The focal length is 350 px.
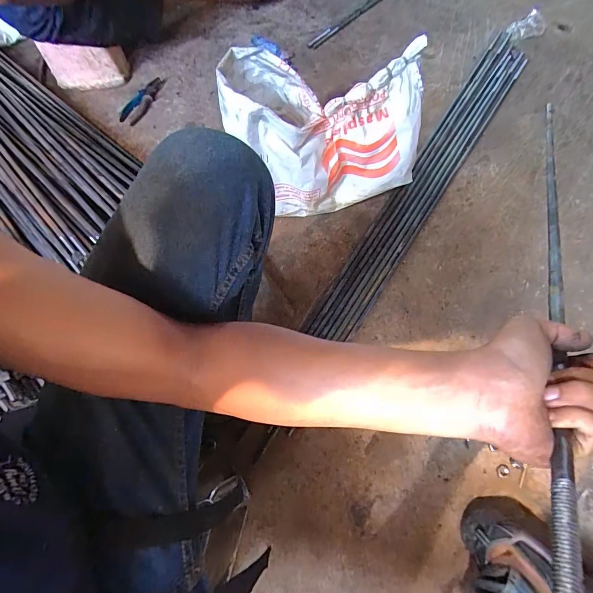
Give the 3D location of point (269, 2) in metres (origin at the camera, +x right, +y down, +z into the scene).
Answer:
(-0.088, -0.958, 1.164)

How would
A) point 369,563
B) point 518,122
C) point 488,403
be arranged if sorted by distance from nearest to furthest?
point 488,403 → point 369,563 → point 518,122

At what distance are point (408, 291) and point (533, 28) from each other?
0.894 meters

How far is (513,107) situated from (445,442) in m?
0.858

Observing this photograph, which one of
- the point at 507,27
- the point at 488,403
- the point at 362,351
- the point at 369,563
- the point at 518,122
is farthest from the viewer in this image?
the point at 507,27

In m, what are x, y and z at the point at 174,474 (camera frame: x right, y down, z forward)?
(-0.121, 0.176, 0.354)

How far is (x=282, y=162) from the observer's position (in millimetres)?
718

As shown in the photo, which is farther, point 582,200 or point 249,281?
point 582,200

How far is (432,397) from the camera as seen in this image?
9.02 inches

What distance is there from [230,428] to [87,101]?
106.8 cm

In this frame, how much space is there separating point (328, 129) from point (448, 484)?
711 millimetres

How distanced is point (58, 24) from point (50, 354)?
1101 mm

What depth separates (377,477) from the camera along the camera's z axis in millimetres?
624

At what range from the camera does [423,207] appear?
0.824 metres

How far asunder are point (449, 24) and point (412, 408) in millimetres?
1271

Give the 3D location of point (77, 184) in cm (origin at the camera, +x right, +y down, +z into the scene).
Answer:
(-47.8, -24.6, 78.7)

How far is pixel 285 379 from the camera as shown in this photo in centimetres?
27.8

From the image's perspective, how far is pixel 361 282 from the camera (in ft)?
2.510

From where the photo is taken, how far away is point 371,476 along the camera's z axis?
0.626 meters

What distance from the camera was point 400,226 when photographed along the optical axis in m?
0.806

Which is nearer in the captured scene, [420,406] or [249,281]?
[420,406]

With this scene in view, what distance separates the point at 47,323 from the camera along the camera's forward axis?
23.5cm

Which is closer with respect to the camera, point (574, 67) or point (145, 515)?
point (145, 515)
